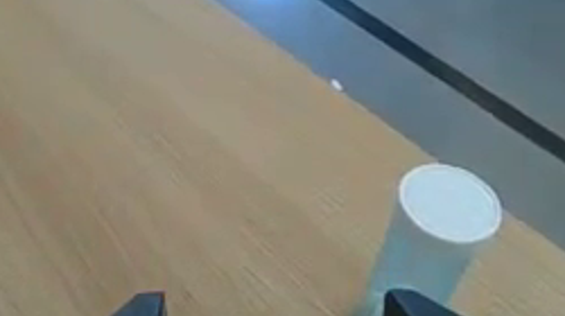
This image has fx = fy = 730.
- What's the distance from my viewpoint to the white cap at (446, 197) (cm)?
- ~18.4 centimeters.
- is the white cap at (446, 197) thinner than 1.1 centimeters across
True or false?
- False.
